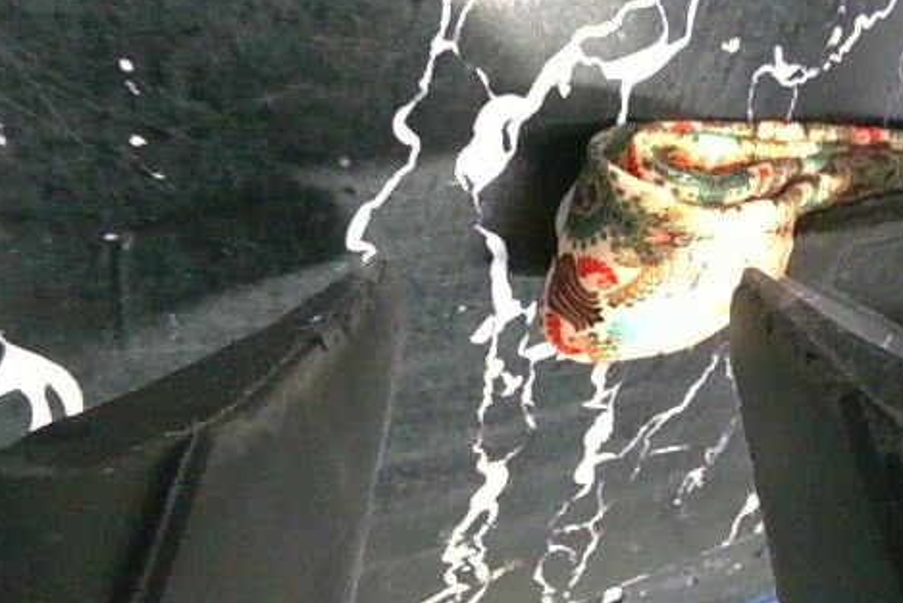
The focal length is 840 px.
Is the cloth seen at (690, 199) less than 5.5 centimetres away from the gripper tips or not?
Yes.
